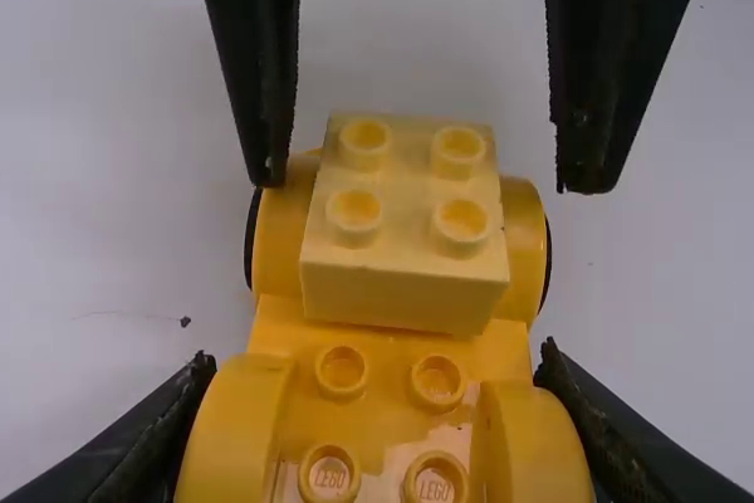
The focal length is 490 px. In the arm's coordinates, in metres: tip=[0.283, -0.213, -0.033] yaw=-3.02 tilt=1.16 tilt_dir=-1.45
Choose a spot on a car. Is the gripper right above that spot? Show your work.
Car: at (421, 382)
Spot straight below the gripper: (365, 384)
Offset right in the image ≈ 0.010 m
Offset up in the image ≈ -0.003 m
Image right, in the arm's axes = (cos(yaw), sin(yaw)) = (cos(-3.02), sin(-3.02)) = (-0.993, -0.121)
Image up, in the arm's axes = (-sin(yaw), cos(yaw)) = (0.121, -0.993)
Move = offset right * image right + offset up * image up = 0.010 * (-0.993, -0.121) + (-0.003) * (0.121, -0.993) = (-0.010, 0.002) m
New position = tip + move = (0.283, -0.213) + (-0.010, 0.002) = (0.273, -0.211) m
Length of the move = sqrt((-0.010)^2 + 0.002^2) = 0.010 m
Lined up (within 0.02 m)? 0.010 < 0.02, so yes
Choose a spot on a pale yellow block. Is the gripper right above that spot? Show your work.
Pale yellow block: at (405, 240)
Spot straight below the gripper: (365, 384)
Offset right in the image ≈ 0.006 m
Offset up in the image ≈ 0.011 m
Image right, in the arm's axes = (cos(yaw), sin(yaw)) = (cos(-3.02), sin(-3.02)) = (-0.993, -0.121)
Image up, in the arm's axes = (-sin(yaw), cos(yaw)) = (0.121, -0.993)
Move = offset right * image right + offset up * image up = 0.006 * (-0.993, -0.121) + 0.011 * (0.121, -0.993) = (-0.005, -0.012) m
New position = tip + move = (0.283, -0.213) + (-0.005, -0.012) = (0.278, -0.225) m
Length of the move = sqrt((-0.005)^2 + (-0.012)^2) = 0.013 m
Lined up (within 0.02 m)? 0.013 < 0.02, so yes
